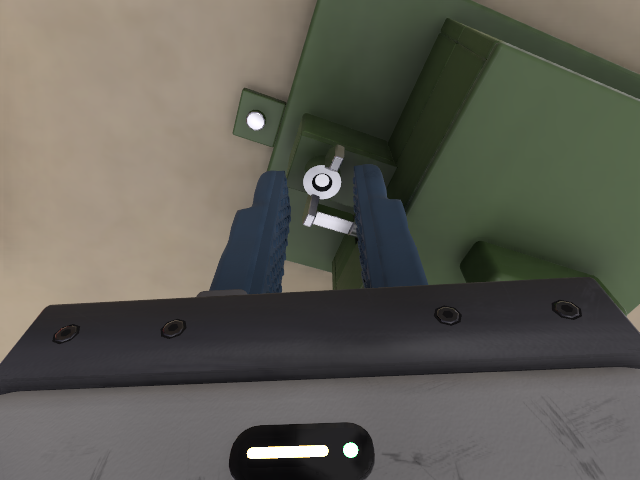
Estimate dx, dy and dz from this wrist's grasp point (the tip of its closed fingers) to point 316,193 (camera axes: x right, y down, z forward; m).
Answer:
(-0.002, 0.001, 0.007)

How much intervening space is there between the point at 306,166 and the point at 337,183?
0.051ft

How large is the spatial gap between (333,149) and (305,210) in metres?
0.030

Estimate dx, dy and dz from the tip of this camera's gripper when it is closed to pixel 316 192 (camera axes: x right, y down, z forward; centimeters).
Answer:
(-0.2, 0.1, 0.7)

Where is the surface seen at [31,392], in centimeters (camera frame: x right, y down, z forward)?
(-4.8, 2.5, 6.5)

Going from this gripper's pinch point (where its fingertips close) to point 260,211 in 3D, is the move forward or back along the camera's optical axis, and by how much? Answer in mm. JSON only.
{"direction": "back", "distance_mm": 33}

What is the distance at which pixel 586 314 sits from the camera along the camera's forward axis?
0.225ft

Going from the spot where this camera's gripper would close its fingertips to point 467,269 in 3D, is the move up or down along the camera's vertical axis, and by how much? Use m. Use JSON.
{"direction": "down", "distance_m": 0.033}

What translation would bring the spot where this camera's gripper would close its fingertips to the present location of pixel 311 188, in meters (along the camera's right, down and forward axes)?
(-0.004, -0.001, 0.006)

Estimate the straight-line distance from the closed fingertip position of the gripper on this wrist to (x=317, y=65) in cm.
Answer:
6.1

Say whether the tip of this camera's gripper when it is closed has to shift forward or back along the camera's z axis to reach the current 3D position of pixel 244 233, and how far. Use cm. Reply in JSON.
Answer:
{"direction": "back", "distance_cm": 4.2}

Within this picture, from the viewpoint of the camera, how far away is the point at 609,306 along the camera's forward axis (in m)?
0.070

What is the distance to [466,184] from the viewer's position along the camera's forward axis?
144 millimetres

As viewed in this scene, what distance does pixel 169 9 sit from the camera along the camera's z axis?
0.174 m

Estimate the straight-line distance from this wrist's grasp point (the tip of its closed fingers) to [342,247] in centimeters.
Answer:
7.3

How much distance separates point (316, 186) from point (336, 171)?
20 mm

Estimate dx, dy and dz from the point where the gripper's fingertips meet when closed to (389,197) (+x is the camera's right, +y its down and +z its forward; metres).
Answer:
(0.030, 0.002, 0.011)

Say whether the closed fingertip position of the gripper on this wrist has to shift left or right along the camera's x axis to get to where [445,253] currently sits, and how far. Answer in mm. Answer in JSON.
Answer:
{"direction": "right", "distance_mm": 51}

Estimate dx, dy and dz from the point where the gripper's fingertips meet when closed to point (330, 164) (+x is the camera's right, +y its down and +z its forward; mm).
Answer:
(4, -8, -11)

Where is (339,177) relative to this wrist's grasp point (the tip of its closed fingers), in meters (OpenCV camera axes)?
(0.008, -0.005, 0.002)
